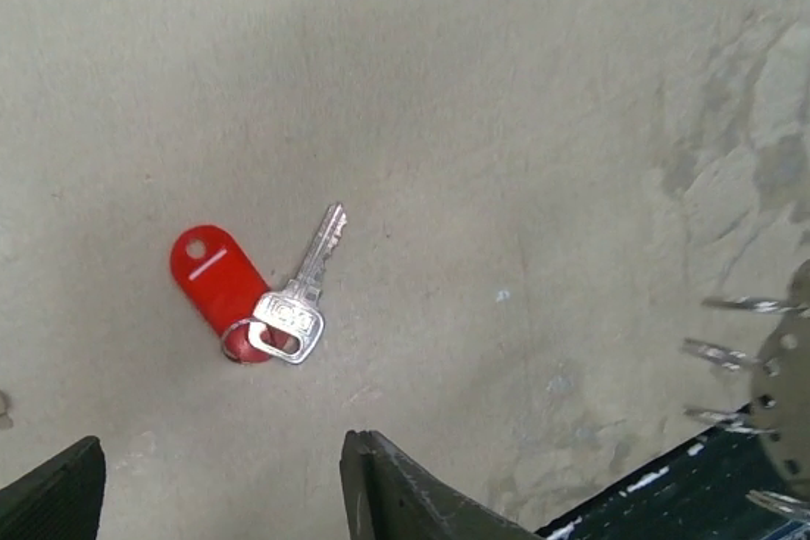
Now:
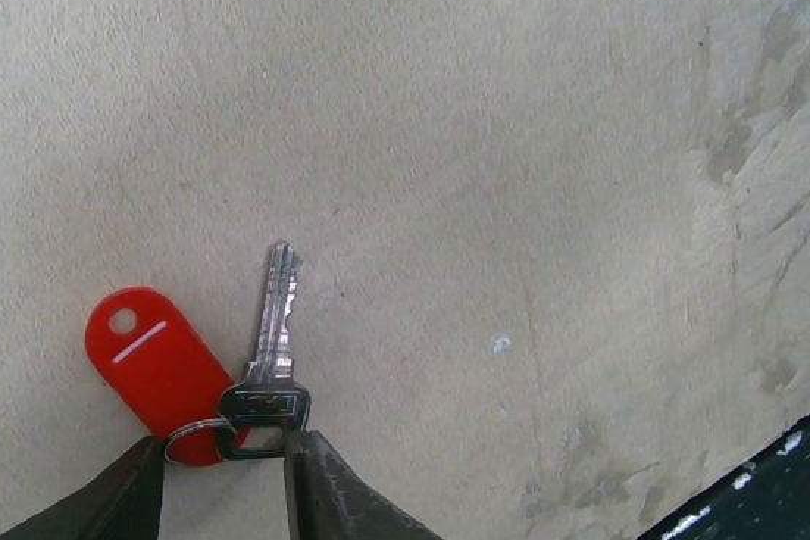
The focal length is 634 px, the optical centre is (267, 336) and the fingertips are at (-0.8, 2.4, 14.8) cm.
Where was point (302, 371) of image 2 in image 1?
[351, 290]
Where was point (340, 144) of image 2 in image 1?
[397, 126]
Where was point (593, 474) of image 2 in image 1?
[571, 420]
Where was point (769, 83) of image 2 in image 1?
[709, 126]
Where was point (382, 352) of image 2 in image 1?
[413, 286]
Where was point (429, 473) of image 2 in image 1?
[441, 392]
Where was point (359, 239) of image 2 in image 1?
[403, 196]
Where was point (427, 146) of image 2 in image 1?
[456, 136]
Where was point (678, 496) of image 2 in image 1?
[642, 455]
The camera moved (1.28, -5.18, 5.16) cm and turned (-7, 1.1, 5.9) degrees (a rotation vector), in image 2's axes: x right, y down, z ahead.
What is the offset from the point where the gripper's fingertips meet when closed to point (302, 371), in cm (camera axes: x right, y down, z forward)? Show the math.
Same point in image 1: (351, 290)
Lens distortion: small
Corrected for the turn = (351, 290) rotated by (7, -1.1, -5.9) degrees = (331, 203)
Shift in y = 203 - 371 = -168 px
Pixels from centre = 203 - 336 = -133 px
Depth = (focal length × move down - pixels from centre × move ahead) / shift = (634 × (-5.18) - (-133) × 5.16) / (-168) = (-3284.12 - (-686.28)) / (-168) = -2597.84 / (-168) = 15.5 cm
Right of the camera = (x - centre x) × depth / focal length = (302 - 267) × 15.5 / 634 = 0.9 cm
Down from the camera = (y - centre y) × depth / focal length = (371 - 336) × 15.5 / 634 = 0.9 cm
From the fingertips = (right, down, depth) - fingertips = (0.9, 0.9, 15.5) - (-0.8, 2.4, 14.8) = (1.7, -1.5, 0.7) cm
Would closing now pinch that exact spot? no
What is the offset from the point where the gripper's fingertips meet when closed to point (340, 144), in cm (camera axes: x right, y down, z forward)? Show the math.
Same point in image 1: (397, 126)
Lens distortion: small
Corrected for the turn = (397, 126) rotated by (7, -1.1, -5.9) degrees = (363, 24)
Shift in y = 24 - 144 = -120 px
Pixels from centre = 24 - 336 = -312 px
Depth = (focal length × move down - pixels from centre × move ahead) / shift = (634 × (-5.18) - (-312) × 5.16) / (-120) = (-3284.12 - (-1609.92)) / (-120) = -1674.2 / (-120) = 14.0 cm
Right of the camera = (x - centre x) × depth / focal length = (340 - 267) × 14.0 / 634 = 1.6 cm
Down from the camera = (y - centre y) × depth / focal length = (144 - 336) × 14.0 / 634 = -4.2 cm
From the fingertips = (right, down, depth) - fingertips = (1.6, -4.2, 14.0) - (-0.8, 2.4, 14.8) = (2.4, -6.6, -0.8) cm
Would closing now pinch that exact spot? no
